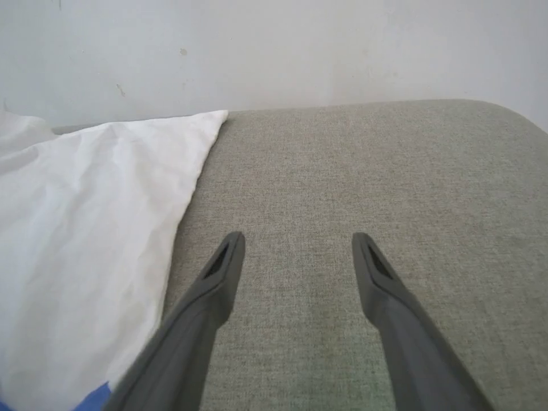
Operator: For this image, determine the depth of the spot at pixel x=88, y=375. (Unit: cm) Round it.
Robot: Approximately 12 centimeters.
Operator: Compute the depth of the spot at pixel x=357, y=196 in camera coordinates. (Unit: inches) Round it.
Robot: Roughly 8 inches.
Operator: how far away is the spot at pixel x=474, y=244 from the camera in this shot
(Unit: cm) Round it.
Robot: The spot at pixel x=474, y=244 sits about 16 centimeters away.
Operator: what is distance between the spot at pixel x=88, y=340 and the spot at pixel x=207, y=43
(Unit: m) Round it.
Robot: Approximately 0.39 meters.
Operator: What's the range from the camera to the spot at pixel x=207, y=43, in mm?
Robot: Its depth is about 401 millimeters.
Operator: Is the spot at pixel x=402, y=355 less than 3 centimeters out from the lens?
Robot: no
